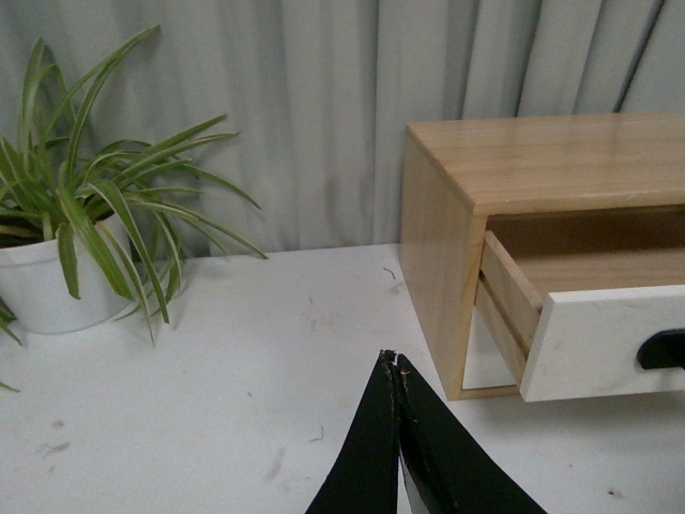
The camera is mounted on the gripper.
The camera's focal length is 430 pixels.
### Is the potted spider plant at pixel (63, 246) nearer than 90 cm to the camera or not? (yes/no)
Yes.

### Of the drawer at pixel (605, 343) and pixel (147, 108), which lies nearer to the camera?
Going with the drawer at pixel (605, 343).

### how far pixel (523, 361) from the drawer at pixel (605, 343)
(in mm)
They're about 47 mm apart.

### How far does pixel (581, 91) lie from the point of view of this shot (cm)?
Close to 57.6 cm.

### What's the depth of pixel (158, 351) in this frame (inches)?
Depth: 19.4 in.

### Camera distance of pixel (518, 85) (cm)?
57.4 cm from the camera.

